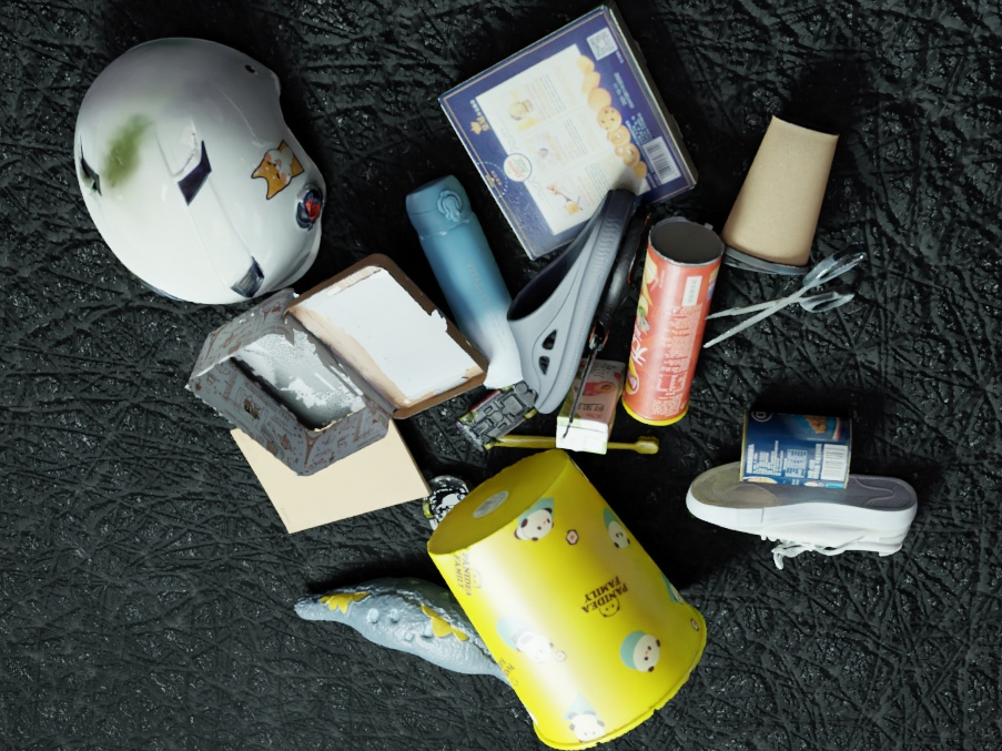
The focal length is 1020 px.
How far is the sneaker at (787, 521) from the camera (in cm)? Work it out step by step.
Edge pixels: (685, 502), (911, 524)
True span parallel to the image plane ≈ 24.6 cm
Apparent span = √((911 − 685)² + (524 − 502)²) = 227 px
Depth = focal length × true span / apparent span = 1020 × 24.6 / 227 = 110.5 cm
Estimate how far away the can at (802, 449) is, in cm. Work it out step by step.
Edge pixels: (742, 445), (850, 454)
True span parallel to the image plane ≈ 11.3 cm
Apparent span = √((850 − 742)² + (454 − 445)²) = 108 px
Depth = focal length × true span / apparent span = 1020 × 11.3 / 108 = 106.7 cm
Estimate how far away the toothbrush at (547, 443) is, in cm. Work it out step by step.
Edge pixels: (491, 444), (658, 445)
True span parallel to the image plane ≈ 18.7 cm
Apparent span = √((658 − 491)² + (445 − 444)²) = 167 px
Depth = focal length × true span / apparent span = 1020 × 18.7 / 167 = 114.2 cm
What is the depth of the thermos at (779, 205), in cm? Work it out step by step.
Edge pixels: (795, 124), (759, 270)
True span parallel to the image plane ≈ 13.8 cm
Apparent span = √((795 − 759)² + (270 − 124)²) = 150 px
Depth = focal length × true span / apparent span = 1020 × 13.8 / 150 = 93.8 cm
